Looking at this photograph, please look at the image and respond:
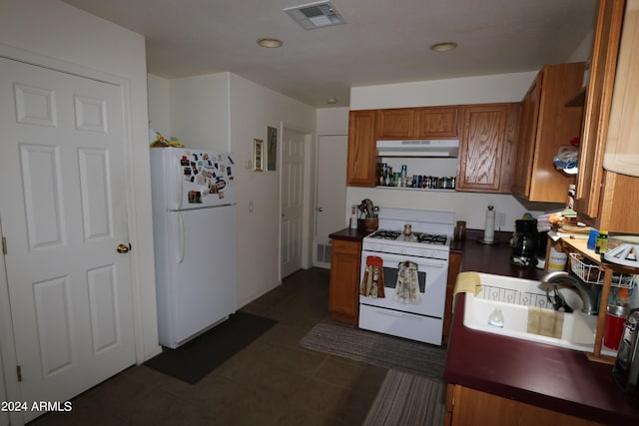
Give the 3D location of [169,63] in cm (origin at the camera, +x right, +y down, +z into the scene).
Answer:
(-136, -136, 289)

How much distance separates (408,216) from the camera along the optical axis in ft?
11.3

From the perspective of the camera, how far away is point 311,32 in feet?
7.11

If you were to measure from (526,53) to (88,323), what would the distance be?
3.71 metres

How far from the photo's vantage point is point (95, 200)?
2.12 m

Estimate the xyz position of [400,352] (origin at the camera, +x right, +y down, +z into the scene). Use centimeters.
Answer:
(71, 122, 278)

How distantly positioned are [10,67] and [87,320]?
5.12ft

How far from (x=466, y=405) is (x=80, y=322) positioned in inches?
91.0

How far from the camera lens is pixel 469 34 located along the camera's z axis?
2.14 meters

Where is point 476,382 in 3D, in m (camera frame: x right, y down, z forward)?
(0.50, 0.54, 1.02)

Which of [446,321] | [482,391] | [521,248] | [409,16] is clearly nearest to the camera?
[482,391]

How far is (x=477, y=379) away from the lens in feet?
3.33

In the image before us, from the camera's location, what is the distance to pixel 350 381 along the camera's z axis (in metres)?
2.39

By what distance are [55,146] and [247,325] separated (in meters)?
2.17

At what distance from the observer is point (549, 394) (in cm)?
94

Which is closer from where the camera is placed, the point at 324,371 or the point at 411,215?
the point at 324,371

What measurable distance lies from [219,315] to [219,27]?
8.02ft

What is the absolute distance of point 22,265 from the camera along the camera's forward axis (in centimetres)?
181

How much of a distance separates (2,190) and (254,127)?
87.7 inches

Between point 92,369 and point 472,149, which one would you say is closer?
point 92,369

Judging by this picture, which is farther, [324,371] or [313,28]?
[324,371]

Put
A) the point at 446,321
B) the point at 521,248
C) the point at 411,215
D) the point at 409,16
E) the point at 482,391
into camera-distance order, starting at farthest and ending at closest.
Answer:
the point at 411,215 → the point at 446,321 → the point at 521,248 → the point at 409,16 → the point at 482,391

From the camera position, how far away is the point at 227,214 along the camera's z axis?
3.05 meters
